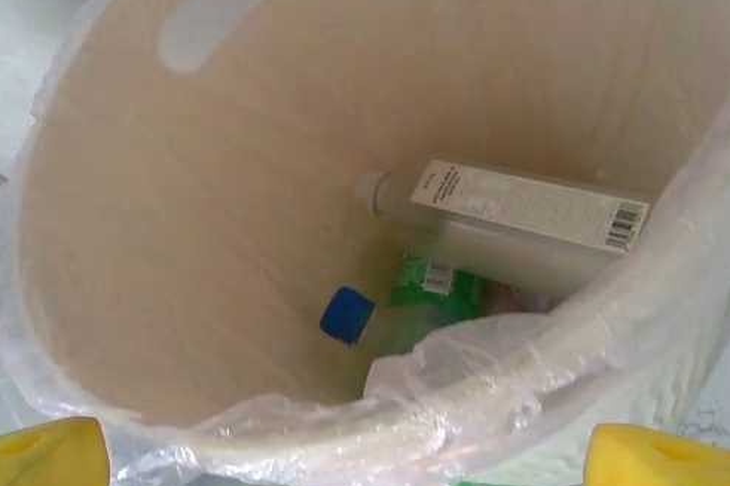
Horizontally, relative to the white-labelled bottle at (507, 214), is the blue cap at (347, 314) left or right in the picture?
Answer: left
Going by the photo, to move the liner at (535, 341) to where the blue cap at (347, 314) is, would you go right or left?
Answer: left
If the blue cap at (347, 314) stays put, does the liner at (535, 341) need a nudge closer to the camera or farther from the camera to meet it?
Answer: farther
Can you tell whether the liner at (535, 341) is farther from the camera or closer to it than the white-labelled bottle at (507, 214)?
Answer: closer
